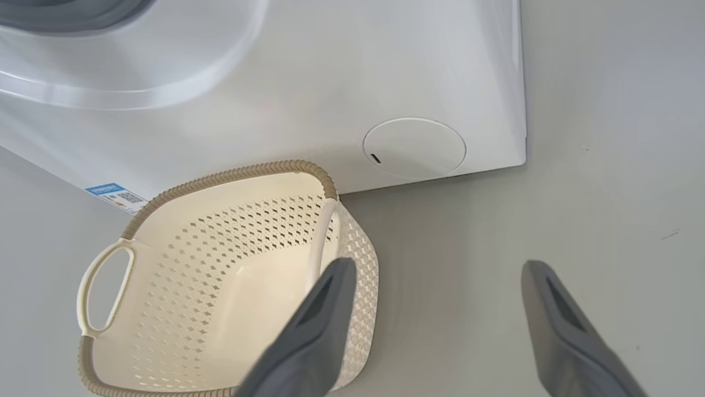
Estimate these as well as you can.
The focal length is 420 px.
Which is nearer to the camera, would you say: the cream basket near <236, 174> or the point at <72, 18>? The point at <72, 18> is closer to the camera.
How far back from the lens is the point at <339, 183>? 0.517 metres from the camera.
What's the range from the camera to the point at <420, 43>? Approximately 0.312 metres.
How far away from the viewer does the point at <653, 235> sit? It's 0.344 metres away.
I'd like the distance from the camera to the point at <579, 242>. Approximately 0.378 metres.
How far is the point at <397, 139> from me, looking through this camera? Roughly 0.425 metres.
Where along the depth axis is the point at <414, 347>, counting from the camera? Depth: 0.416 metres.
